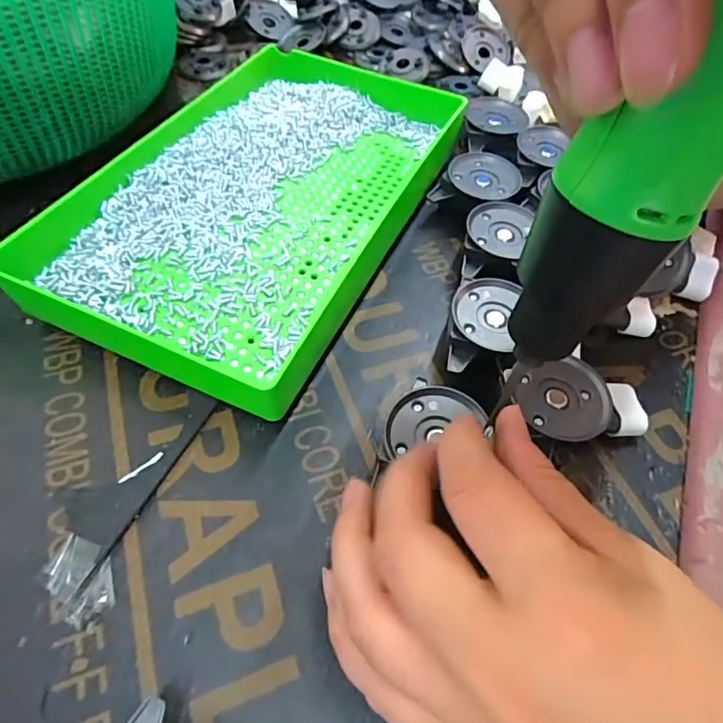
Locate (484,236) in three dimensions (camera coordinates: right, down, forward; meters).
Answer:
(0.067, -0.068, 0.267)

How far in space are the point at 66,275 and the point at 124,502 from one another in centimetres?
11.7

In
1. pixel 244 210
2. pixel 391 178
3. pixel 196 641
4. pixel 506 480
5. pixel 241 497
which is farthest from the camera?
pixel 391 178

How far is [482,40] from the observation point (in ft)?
1.36

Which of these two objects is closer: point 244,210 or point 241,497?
point 241,497

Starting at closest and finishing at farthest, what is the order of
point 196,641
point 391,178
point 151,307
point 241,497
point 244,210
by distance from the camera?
point 196,641, point 241,497, point 151,307, point 244,210, point 391,178

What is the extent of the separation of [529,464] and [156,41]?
0.32 m

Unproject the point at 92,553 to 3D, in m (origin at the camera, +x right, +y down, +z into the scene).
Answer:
(-0.099, 0.071, 0.191)

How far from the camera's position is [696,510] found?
0.659 feet

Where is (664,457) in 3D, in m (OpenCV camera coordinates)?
(0.138, 0.044, 0.223)

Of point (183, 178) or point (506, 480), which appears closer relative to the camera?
point (506, 480)

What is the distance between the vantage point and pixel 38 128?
0.27m

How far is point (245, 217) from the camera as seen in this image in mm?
279

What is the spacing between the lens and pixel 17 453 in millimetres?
217

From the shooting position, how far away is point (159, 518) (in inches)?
7.94

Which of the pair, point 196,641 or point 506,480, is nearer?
point 506,480

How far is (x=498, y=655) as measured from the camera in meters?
0.12

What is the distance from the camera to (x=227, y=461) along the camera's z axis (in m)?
0.21

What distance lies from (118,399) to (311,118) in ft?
0.69

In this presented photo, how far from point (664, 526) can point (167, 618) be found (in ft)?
0.64

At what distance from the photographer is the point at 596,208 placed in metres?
0.10

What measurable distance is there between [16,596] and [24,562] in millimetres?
11

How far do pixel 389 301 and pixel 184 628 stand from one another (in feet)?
0.57
